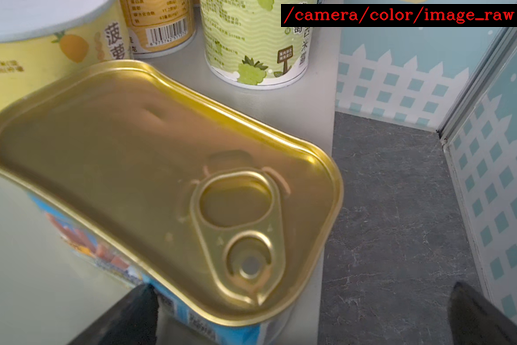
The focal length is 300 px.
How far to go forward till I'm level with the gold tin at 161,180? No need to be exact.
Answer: I'd say 10 mm.
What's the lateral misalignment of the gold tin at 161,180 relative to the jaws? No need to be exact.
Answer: Maybe 40 mm to the left.
